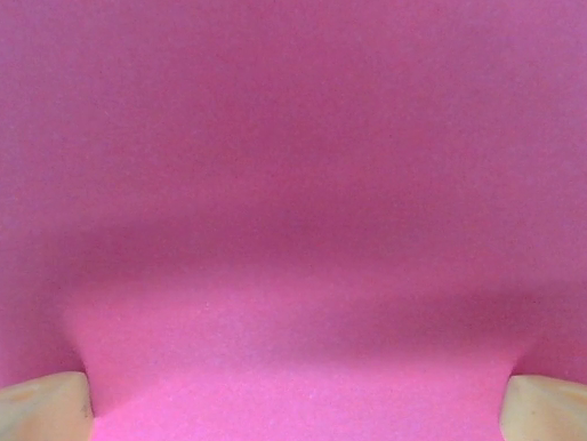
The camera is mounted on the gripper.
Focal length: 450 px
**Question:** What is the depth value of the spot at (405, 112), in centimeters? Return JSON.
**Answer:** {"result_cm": 7.3}

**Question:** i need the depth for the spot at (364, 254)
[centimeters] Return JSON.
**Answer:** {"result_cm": 8.1}

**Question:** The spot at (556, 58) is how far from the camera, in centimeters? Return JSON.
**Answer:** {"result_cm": 6.9}

